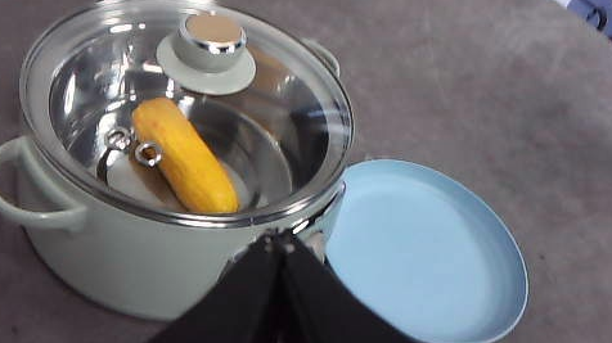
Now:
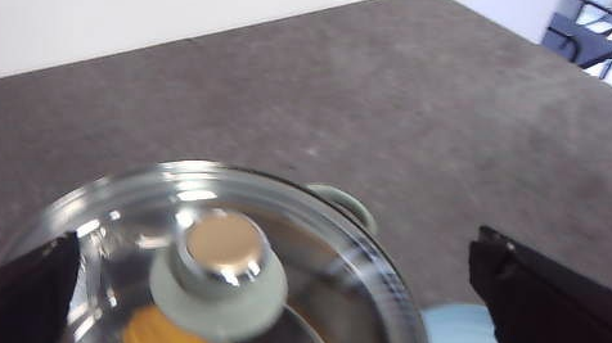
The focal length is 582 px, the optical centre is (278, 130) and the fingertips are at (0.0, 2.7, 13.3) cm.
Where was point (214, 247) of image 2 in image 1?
[206, 32]
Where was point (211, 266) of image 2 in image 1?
[201, 40]
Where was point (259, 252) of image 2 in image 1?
[237, 40]
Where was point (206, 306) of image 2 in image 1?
[194, 71]
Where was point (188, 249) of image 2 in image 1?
[186, 27]
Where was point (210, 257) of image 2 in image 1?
[202, 36]
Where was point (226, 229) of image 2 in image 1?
[217, 22]
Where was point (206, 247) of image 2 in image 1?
[200, 30]
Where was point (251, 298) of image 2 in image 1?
[226, 73]
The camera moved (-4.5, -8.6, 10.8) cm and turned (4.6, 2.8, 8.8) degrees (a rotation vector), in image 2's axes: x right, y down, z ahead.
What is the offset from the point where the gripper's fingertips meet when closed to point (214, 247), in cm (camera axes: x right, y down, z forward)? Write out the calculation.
Same point in image 1: (206, 32)
Lens distortion: small
Without the rotation = (206, 32) rotated by (-4.6, -2.8, -8.8) degrees = (167, 93)
Disparity in y = 93 - 247 = -154 px
Pixels from centre = 93 - 130 = -37 px
Depth = (focal length × move down - pixels from centre × move ahead) / disparity = (582 × (-8.6) - (-37) × 10.8) / (-154) = (-5005.2 - (-399.6)) / (-154) = -4605.6 / (-154) = 29.9 cm
Right of the camera = (x - centre x) × depth / focal length = (214 - 278) × 29.9 / 582 = -3.3 cm
Down from the camera = (y - centre y) × depth / focal length = (247 - 130) × 29.9 / 582 = 6.0 cm
From the fingertips = (right, down, depth) - fingertips = (-3.3, 6.0, 29.9) - (0.0, 2.7, 13.3) = (-3.3, 3.3, 16.6) cm
Between the fingers? no
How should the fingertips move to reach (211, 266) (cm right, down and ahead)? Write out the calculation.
Same point in image 1: (201, 40)
Lens distortion: small
Without the rotation = (201, 40) rotated by (-4.6, -2.8, -8.8) degrees = (163, 102)
Disparity in y = 102 - 266 = -164 px
Pixels from centre = 102 - 130 = -28 px
Depth = (focal length × move down - pixels from centre × move ahead) / disparity = (582 × (-8.6) - (-28) × 10.8) / (-164) = (-5005.2 - (-302.4)) / (-164) = -4702.8 / (-164) = 28.7 cm
Right of the camera = (x - centre x) × depth / focal length = (211 - 278) × 28.7 / 582 = -3.3 cm
Down from the camera = (y - centre y) × depth / focal length = (266 - 130) × 28.7 / 582 = 6.7 cm
From the fingertips = (right, down, depth) - fingertips = (-3.3, 6.7, 28.7) - (0.0, 2.7, 13.3) = (-3.3, 4.0, 15.4) cm
Between the fingers? no
